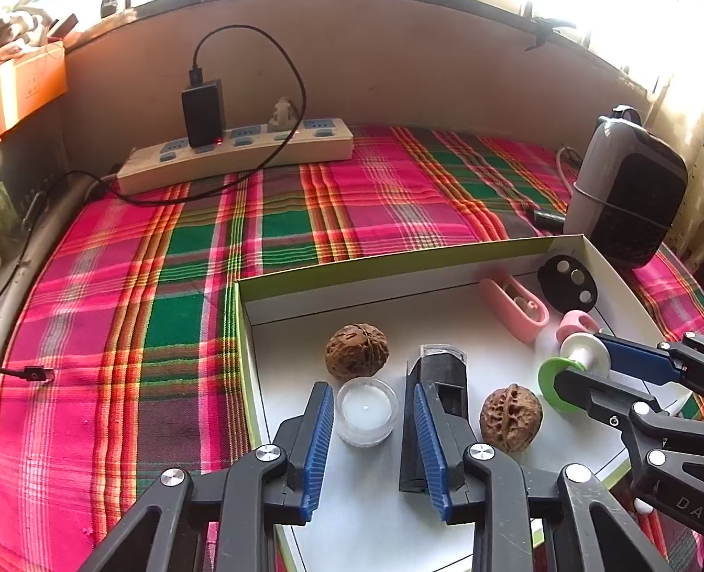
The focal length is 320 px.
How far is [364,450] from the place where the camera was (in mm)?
127

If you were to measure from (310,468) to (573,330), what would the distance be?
168 millimetres

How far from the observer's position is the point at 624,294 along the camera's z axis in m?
0.166

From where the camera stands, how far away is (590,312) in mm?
191

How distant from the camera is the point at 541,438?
0.130 meters

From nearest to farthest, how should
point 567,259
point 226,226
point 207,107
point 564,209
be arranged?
point 567,259 < point 226,226 < point 207,107 < point 564,209

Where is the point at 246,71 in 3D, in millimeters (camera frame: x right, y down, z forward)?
(-135, -270, 325)

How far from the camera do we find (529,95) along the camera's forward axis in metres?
0.397

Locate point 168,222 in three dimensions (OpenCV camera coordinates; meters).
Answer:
(-0.157, -0.056, 0.241)

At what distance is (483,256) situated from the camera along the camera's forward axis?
0.600ft

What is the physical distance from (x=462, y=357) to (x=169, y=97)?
43.5 cm

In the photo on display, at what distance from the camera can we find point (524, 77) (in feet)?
1.225

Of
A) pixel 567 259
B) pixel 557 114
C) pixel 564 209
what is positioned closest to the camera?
pixel 567 259

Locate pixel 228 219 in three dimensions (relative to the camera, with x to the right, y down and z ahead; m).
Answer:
(-0.099, -0.054, 0.241)

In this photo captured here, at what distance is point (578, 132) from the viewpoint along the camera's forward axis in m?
0.447

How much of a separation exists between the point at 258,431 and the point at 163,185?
285mm

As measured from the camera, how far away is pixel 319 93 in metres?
0.368

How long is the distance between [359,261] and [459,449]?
104mm

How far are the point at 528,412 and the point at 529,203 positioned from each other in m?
0.254

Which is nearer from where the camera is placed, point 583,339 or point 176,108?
point 583,339

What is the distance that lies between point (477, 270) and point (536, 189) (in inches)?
8.80

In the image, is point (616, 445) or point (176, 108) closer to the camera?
point (616, 445)

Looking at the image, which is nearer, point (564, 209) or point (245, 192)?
point (245, 192)
